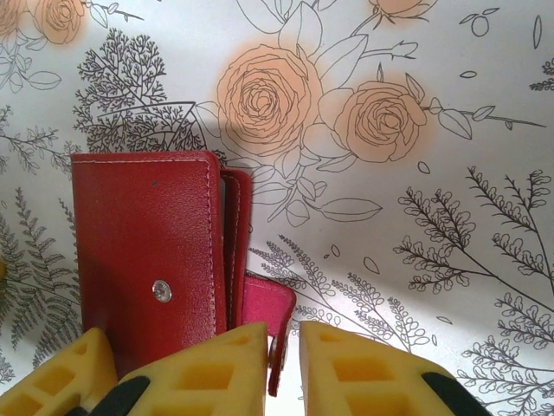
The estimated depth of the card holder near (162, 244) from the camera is 12.1 centimeters.
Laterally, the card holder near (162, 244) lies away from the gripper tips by 4.3 centimeters to the left.
